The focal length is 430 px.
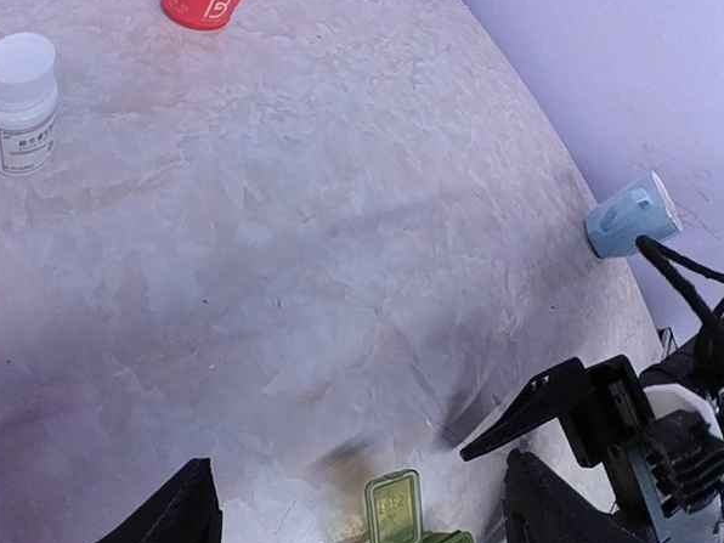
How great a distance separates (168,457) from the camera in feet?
0.48

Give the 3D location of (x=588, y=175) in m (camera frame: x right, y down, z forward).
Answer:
(0.378, -0.159, 0.637)

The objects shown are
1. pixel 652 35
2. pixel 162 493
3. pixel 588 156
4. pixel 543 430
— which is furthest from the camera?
pixel 588 156

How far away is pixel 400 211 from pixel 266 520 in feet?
0.67

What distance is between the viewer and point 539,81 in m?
0.64

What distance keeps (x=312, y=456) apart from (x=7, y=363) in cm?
13.6

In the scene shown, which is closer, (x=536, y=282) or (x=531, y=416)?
(x=531, y=416)

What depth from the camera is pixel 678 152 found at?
521mm

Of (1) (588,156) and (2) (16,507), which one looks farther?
(1) (588,156)

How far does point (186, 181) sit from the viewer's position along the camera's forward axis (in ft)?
0.65

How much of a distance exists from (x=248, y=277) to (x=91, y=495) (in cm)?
12.0

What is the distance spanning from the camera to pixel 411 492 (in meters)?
0.18

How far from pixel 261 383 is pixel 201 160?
116 mm

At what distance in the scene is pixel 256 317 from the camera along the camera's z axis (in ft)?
0.64

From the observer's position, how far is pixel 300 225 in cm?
23.0

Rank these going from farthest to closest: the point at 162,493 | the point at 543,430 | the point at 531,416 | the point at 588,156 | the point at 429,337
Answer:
the point at 588,156, the point at 543,430, the point at 429,337, the point at 531,416, the point at 162,493

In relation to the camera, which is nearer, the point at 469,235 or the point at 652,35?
the point at 469,235

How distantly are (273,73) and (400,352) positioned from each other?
19.9cm

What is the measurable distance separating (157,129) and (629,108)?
663mm

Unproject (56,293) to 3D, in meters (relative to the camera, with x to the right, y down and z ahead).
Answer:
(-0.123, 0.009, 0.142)

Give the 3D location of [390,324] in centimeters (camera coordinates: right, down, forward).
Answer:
(1.6, 3.0, 24.0)

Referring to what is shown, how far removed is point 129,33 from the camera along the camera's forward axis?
20.7cm

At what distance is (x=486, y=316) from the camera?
29.6cm
